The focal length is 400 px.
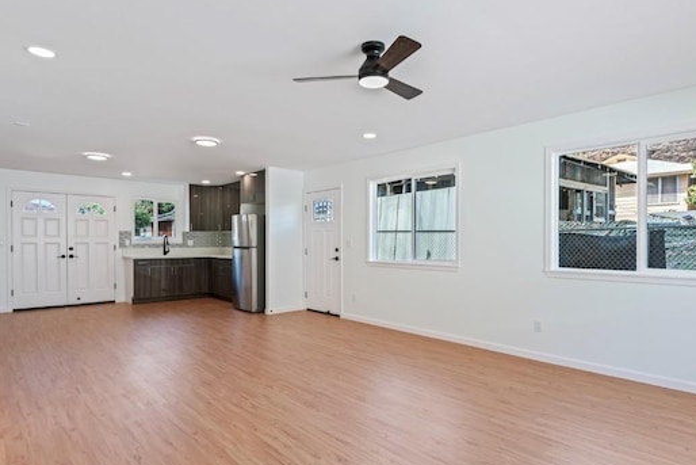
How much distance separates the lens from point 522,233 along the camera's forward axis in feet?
13.9

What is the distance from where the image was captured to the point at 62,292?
770 cm

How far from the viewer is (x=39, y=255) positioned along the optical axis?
7.48 meters

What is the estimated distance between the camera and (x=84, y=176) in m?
7.93

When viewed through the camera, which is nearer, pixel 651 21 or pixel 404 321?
pixel 651 21

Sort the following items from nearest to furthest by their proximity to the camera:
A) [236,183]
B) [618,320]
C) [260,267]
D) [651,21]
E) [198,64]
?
[651,21] → [198,64] → [618,320] → [260,267] → [236,183]

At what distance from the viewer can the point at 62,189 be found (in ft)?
25.3

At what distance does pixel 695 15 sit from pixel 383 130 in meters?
2.84

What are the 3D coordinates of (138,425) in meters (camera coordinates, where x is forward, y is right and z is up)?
(2.77, -1.42, -1.31)

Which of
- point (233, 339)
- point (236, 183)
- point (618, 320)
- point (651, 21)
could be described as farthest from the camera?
point (236, 183)

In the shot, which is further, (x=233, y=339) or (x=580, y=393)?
(x=233, y=339)

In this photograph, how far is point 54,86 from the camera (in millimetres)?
3339

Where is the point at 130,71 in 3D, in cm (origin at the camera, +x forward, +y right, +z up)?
(303, -157, 117)

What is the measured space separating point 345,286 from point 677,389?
4301 millimetres

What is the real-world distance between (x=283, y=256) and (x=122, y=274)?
3726 millimetres

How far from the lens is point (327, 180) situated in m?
6.83

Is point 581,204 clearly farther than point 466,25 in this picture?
Yes

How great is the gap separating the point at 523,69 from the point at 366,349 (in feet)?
10.6

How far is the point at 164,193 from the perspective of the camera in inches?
350

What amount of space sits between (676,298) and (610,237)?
29.6 inches

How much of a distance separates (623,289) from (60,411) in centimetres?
470

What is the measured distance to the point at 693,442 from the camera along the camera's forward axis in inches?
92.5

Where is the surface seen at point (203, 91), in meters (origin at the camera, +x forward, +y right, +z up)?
(3.42, -1.19, 1.17)
